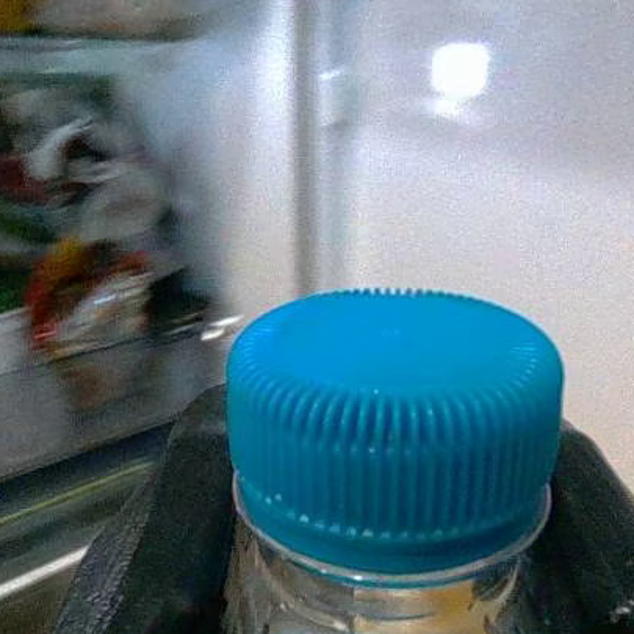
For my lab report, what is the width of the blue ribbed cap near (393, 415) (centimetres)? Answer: 3.3 centimetres.
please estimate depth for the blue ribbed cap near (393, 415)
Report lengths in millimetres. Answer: 57 millimetres.
